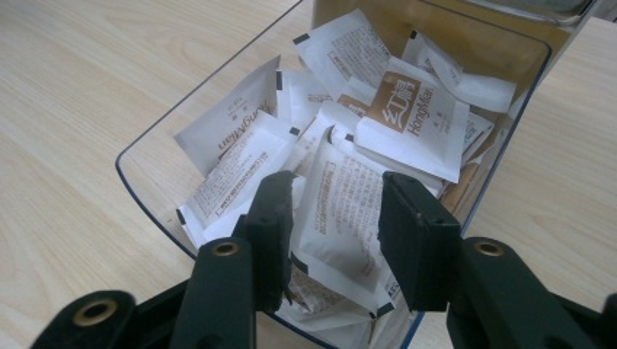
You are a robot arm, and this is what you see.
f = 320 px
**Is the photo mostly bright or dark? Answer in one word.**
Bright

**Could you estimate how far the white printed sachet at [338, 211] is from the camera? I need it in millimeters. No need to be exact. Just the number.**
122

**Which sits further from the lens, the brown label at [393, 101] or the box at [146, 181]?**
box

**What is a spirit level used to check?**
Whether a surface is level

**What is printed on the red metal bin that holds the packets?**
The packets are in a clear plastic container, not a red metal bin.

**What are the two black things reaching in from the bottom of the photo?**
They are the fingers of a gripper.

